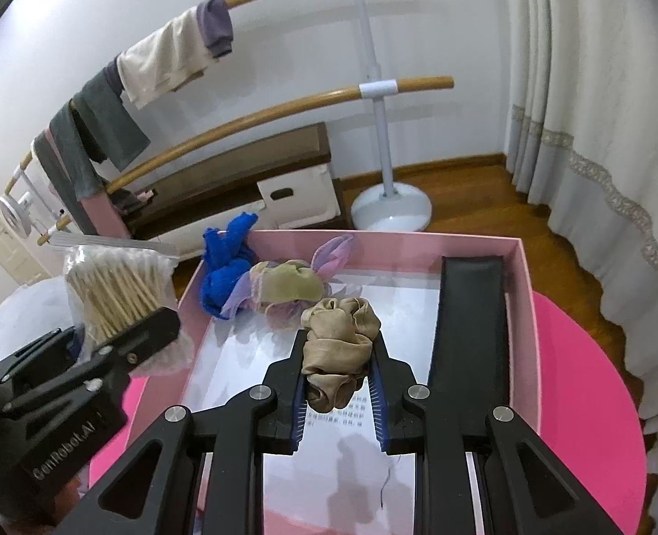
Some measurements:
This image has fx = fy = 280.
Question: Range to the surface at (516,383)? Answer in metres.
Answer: 0.149 metres.

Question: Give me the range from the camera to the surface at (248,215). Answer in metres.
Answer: Estimated at 0.256 metres.

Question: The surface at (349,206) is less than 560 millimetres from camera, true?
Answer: No

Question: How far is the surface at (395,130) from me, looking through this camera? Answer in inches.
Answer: 49.8 inches or so.

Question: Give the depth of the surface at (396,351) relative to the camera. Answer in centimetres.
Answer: It's about 19.9 centimetres away.

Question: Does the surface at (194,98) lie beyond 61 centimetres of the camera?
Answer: Yes

